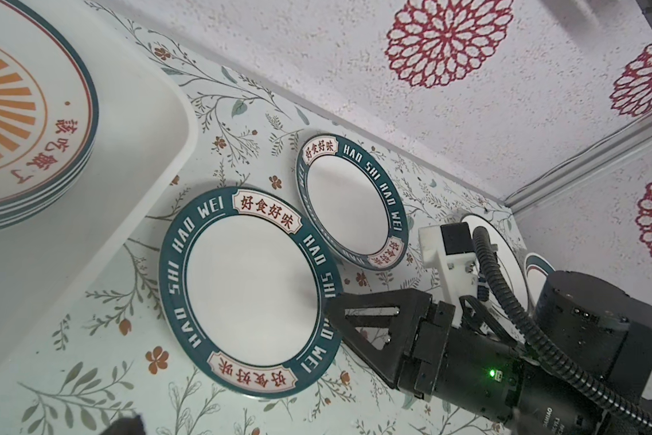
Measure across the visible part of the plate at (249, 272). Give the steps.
True span ≈ 17.6 cm
Edges: (250, 188), (250, 394)
Span in pixels = 394 - 188 = 206 px
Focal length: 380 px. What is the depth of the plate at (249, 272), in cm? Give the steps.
Distance = focal length × true span / span in pixels = 380 × 17.6 / 206 = 32.5 cm
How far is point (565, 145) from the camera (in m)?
0.758
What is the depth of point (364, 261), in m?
0.440
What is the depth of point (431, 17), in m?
0.503
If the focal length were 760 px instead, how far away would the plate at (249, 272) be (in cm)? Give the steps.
Distance = focal length × true span / span in pixels = 760 × 17.6 / 206 = 64.9 cm
